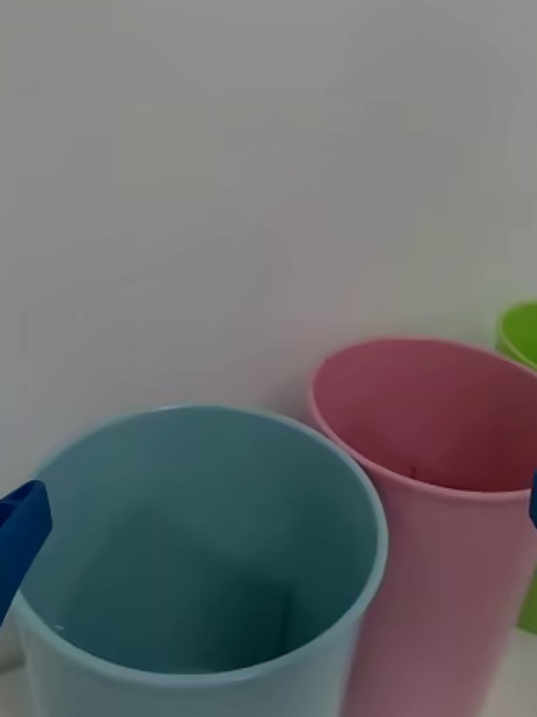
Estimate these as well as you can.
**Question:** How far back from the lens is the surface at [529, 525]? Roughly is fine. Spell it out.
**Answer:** thirty-three centimetres

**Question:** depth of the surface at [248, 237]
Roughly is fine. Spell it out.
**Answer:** forty-one centimetres

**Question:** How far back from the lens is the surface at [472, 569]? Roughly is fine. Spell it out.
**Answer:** thirty-four centimetres

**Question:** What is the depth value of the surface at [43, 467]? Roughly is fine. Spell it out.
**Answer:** thirty-one centimetres

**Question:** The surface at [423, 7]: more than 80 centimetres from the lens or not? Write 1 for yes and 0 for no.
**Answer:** 0

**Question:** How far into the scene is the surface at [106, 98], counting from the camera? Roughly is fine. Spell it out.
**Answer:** thirty-three centimetres

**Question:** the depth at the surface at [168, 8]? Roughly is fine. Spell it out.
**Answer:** thirty-three centimetres

